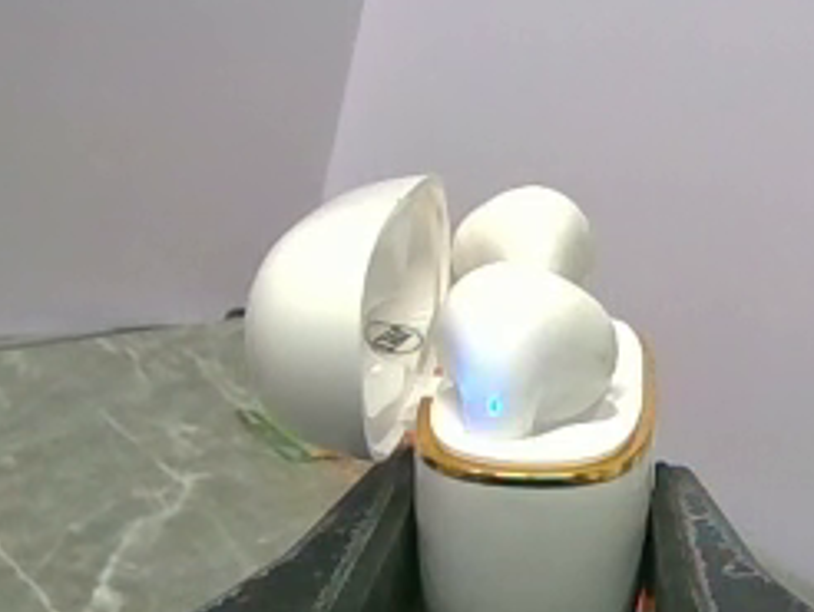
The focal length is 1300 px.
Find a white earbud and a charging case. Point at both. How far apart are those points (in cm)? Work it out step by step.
White earbud: pixel (524, 339), depth ≈ 11.8 cm
Charging case: pixel (531, 524), depth ≈ 11.5 cm
Difference in the image plane ≈ 1.6 cm
Depth difference = 11.8 - 11.5 = 0.3 cm
Distance = sqrt(difference in the image plane^2 + depth difference^2) = sqrt(1.6^2 + 0.3^2) = 1.6 cm
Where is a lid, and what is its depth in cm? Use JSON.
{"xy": [349, 289], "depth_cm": 12.7}
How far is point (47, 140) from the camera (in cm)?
84.9
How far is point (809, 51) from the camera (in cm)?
82.8
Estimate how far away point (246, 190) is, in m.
1.005
